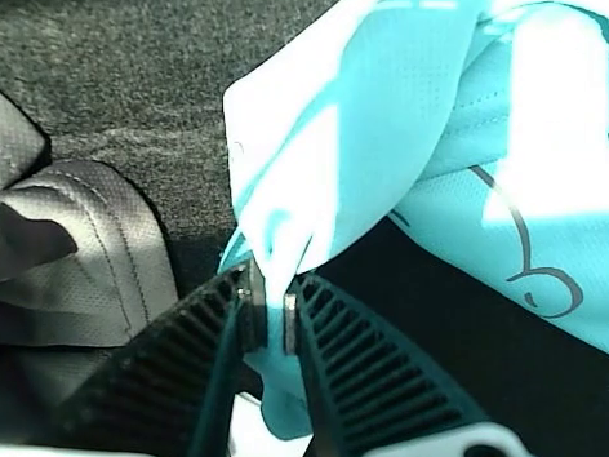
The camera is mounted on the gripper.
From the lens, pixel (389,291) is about 19.4 cm away.
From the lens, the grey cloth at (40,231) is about 17.1 cm away.
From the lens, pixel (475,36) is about 14.2 cm away.
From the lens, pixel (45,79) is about 14.9 cm away.
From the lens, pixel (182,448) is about 8.4 cm away.
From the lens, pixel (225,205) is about 17.4 cm away.
